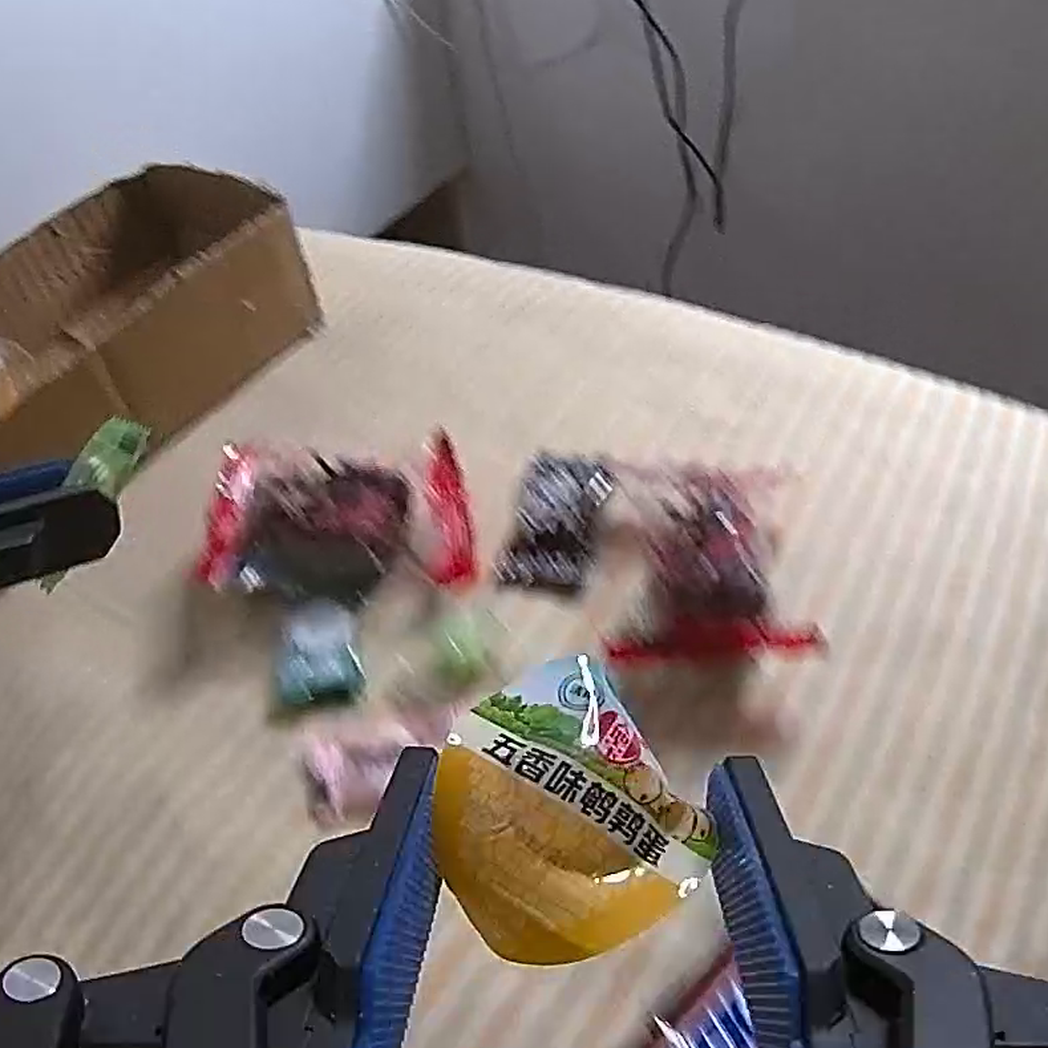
[request] Width of the yellow packet seen at [567, 846] greater than 4.8 centimetres?
[reply] No.
[request] Depth of the box seen at [162, 290] from the viewer in cm?
[reply] 26.3
